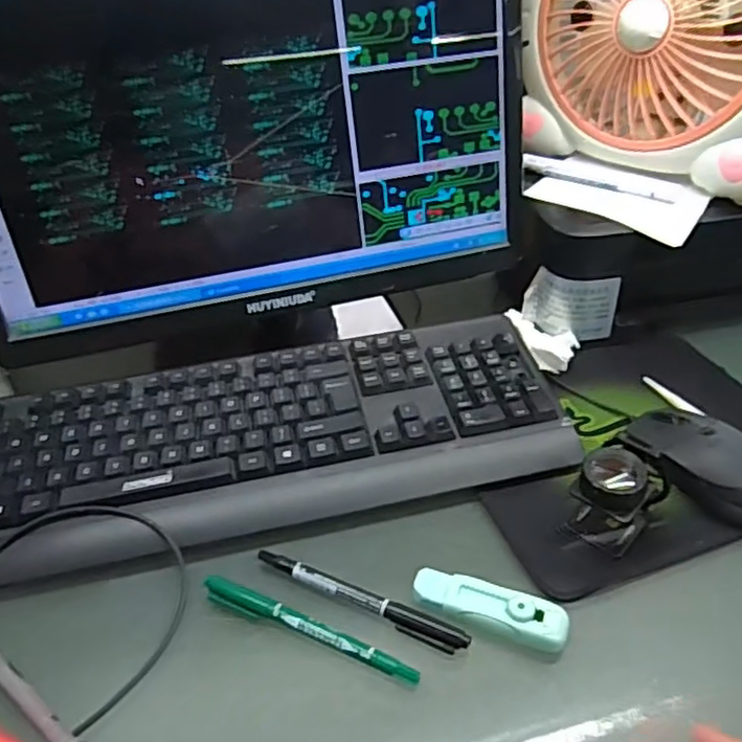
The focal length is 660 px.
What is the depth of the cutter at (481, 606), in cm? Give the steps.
Opposite edges: (413, 578), (568, 636)
Physical size across the line of sight ≈ 9.5 cm
Size in pixels = √((568 − 413)² + (636 − 578)²) = 165 px
Depth = focal length × physical size / size in pixels = 660 × 9.5 / 165 = 38.0 cm
